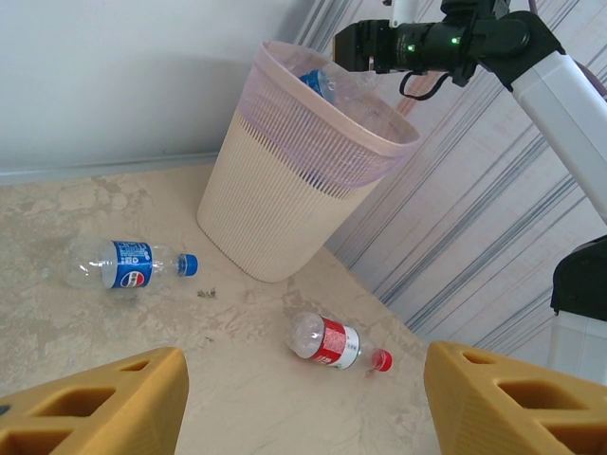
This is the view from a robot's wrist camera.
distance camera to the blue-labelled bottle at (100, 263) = 413 mm
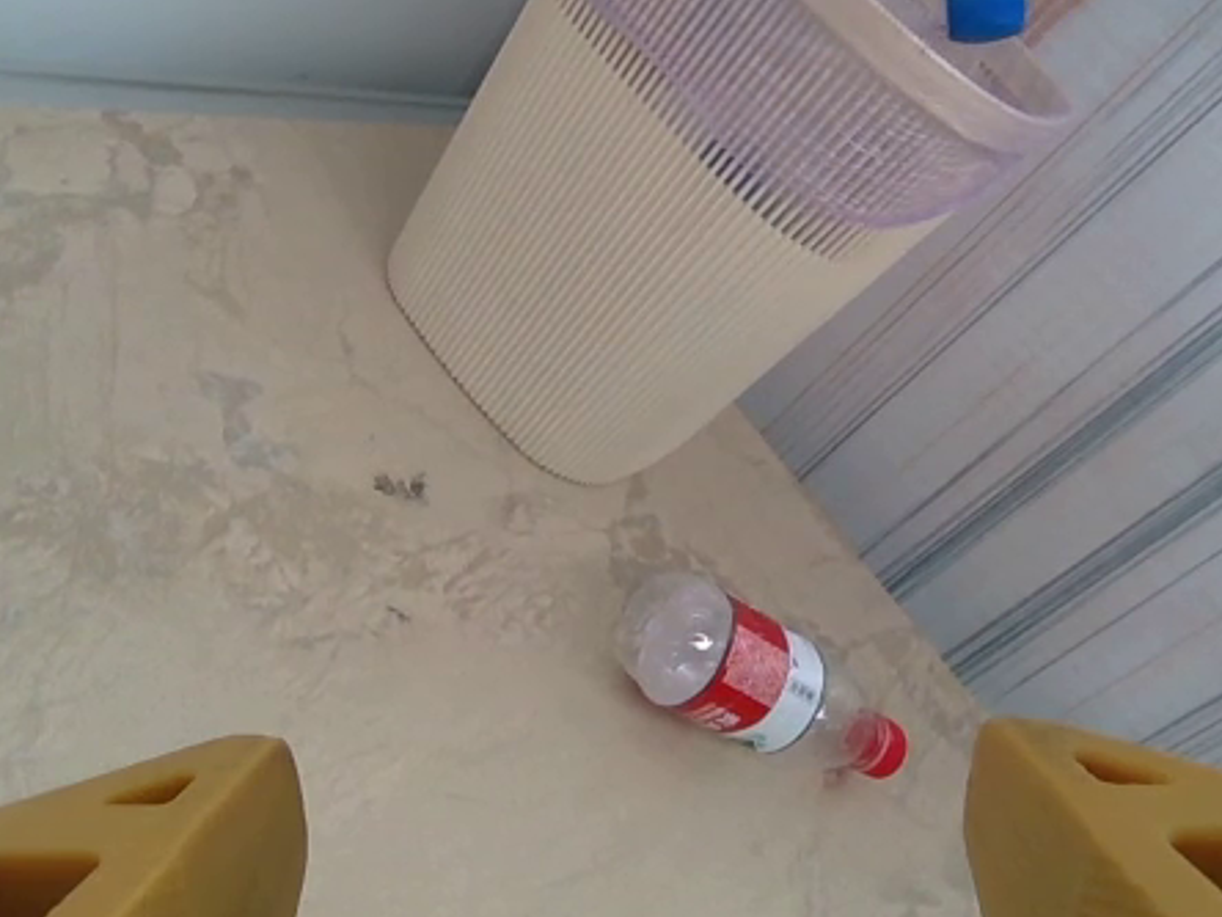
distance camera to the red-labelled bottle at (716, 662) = 483 mm
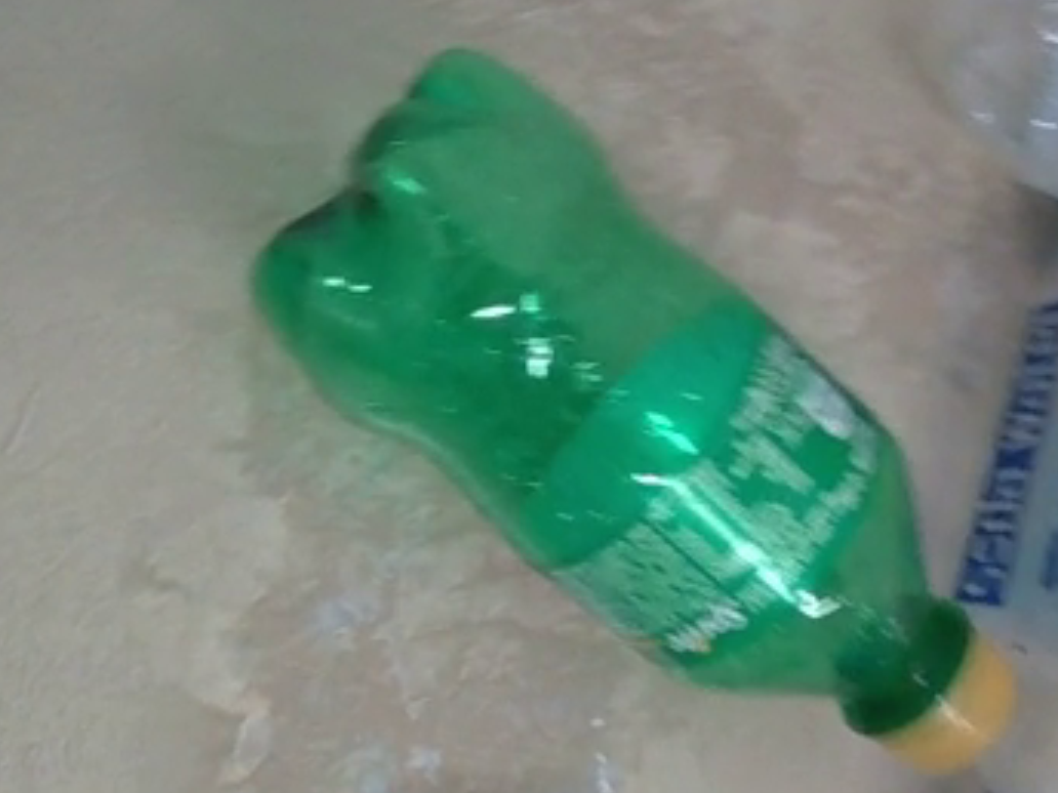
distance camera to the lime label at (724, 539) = 190 mm
